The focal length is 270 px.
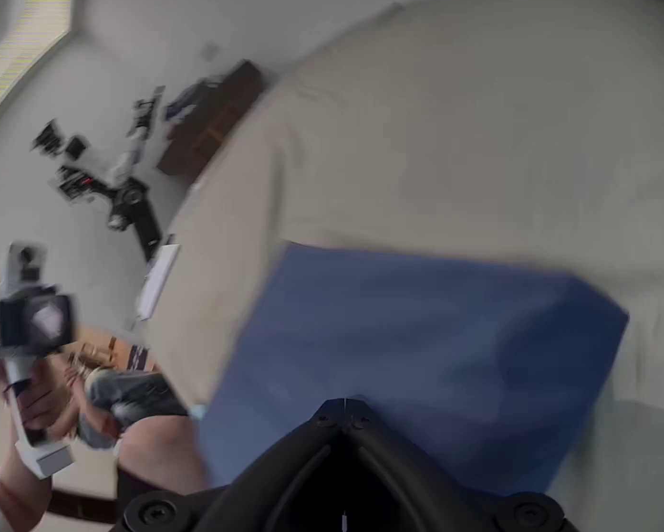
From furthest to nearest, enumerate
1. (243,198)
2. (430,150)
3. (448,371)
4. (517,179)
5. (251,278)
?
(243,198), (251,278), (430,150), (517,179), (448,371)

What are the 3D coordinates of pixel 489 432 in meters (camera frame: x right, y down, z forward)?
(0.071, 0.074, 0.093)

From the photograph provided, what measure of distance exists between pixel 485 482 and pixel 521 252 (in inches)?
4.75

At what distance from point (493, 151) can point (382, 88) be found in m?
0.258

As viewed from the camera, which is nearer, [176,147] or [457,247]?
[457,247]

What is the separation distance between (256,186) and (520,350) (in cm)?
44.9

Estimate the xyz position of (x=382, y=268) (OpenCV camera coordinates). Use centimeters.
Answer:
(3.4, 0.2, 18.2)

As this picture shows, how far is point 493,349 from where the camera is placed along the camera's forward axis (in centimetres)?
11.1

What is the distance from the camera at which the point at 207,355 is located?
0.299 meters

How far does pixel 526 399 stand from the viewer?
0.090 meters

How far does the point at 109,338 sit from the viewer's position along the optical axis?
7.580 feet

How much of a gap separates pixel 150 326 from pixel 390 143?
632 mm

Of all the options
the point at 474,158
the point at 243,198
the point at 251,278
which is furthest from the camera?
the point at 243,198

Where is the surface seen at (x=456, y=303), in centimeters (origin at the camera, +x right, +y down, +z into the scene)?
(6.8, 1.9, 13.6)

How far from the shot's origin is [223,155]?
0.895 meters

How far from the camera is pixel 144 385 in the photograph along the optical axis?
0.644m

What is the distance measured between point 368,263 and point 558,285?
0.124 metres

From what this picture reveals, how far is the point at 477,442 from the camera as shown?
0.094m

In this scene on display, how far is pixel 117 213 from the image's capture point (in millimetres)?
1237

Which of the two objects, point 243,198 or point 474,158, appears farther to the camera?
point 243,198

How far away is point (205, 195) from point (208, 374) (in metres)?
0.610

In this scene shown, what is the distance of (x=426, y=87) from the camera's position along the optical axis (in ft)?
0.917

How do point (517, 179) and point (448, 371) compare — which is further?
point (517, 179)
